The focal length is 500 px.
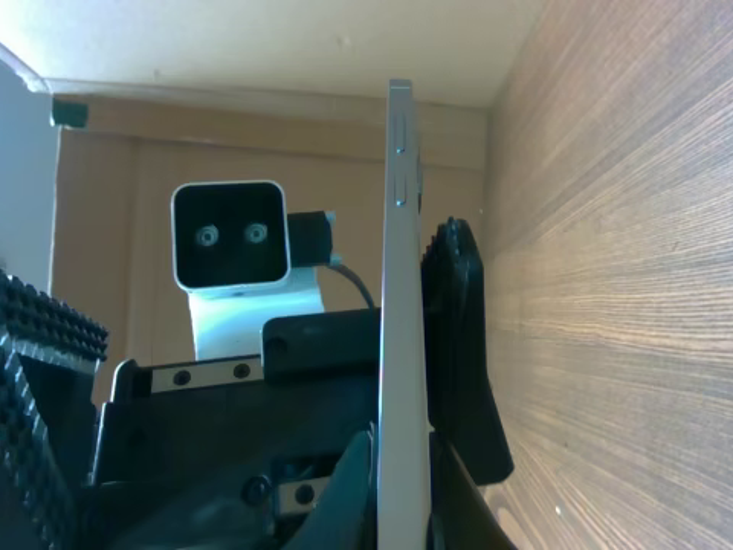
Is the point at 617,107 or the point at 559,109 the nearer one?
the point at 617,107

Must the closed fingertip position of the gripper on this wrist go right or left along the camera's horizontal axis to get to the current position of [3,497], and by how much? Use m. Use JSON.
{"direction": "left", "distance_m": 0.081}

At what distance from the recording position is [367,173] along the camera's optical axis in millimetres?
862

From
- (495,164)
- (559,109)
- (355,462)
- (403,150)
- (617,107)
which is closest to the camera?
(355,462)

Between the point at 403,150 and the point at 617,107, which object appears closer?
the point at 403,150

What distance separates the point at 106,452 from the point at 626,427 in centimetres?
30.1

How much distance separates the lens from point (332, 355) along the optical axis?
170mm

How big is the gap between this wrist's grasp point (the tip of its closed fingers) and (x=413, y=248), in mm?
41

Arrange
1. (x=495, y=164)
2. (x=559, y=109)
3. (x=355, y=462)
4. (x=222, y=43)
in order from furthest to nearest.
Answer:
(x=495, y=164) → (x=222, y=43) → (x=559, y=109) → (x=355, y=462)

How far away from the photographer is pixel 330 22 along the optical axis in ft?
2.08

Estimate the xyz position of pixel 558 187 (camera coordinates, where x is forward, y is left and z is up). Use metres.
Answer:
(0.478, -0.191, 0.087)

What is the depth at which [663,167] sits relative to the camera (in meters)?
0.29

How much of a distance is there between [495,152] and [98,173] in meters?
0.68

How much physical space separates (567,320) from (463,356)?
35.7cm

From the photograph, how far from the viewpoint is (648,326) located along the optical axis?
29.8cm

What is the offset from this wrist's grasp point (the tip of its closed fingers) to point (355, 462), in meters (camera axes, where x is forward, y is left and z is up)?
(-0.016, 0.009, 0.005)

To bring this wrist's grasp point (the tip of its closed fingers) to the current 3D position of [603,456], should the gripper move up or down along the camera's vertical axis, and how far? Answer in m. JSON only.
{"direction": "down", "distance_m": 0.096}

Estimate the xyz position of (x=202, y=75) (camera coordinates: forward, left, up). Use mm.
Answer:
(795, 256, 313)

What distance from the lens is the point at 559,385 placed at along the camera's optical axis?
43.9 centimetres

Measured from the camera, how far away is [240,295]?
0.645 ft

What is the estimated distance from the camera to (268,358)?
16.9 cm

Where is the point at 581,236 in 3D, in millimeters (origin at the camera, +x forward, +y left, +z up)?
(414, -186, 34)

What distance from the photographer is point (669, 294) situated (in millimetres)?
278

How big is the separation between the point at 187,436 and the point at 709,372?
0.801 feet

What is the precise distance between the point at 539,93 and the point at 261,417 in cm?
52.2

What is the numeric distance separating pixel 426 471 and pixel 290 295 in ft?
0.45

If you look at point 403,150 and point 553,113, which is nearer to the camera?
point 403,150
